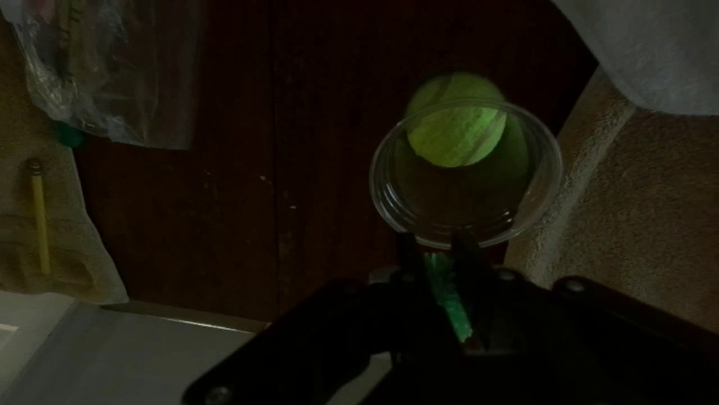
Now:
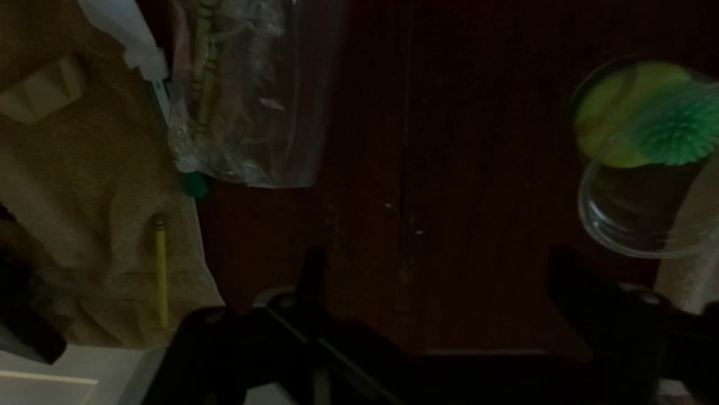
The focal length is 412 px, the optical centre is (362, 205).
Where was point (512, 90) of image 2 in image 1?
[366, 83]
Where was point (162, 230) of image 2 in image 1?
[38, 176]
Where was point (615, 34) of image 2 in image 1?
[452, 45]
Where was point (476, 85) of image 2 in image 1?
[334, 73]
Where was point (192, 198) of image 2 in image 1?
[68, 147]
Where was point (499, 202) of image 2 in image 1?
[363, 187]
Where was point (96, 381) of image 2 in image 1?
[16, 328]
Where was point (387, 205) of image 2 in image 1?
[262, 177]
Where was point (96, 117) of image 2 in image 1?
out of view
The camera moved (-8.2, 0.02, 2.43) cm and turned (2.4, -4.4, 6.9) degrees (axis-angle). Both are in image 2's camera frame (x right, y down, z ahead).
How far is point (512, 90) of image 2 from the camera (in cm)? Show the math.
Match in image 1: (366, 83)
Lens distortion: small
Without the rotation = (366, 83) rotated by (-2.4, 4.4, -6.9) degrees = (384, 100)
Disparity in x = 384 − 512 = -128 px
Pixels from centre = 384 − 362 = 22 px
Depth = (focal length × move right − pixels from centre × move ahead) / disparity = (412 × (-8.2) − 22 × 2.43) / (-128) = (-3378.4 − 53.46) / (-128) = -3431.86 / (-128) = 26.8 cm
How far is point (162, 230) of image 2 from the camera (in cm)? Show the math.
Match in image 1: (38, 176)
Lens distortion: small
Without the rotation = (38, 176) rotated by (-2.4, 4.4, -6.9) degrees = (86, 230)
Disparity in x = 86 − 162 = -76 px
Pixels from centre = 86 − 362 = -276 px
Depth = (focal length × move right − pixels from centre × move ahead) / disparity = (412 × (-8.2) − (-276) × 2.43) / (-76) = (-3378.4 − (-670.68)) / (-76) = -2707.72 / (-76) = 35.6 cm
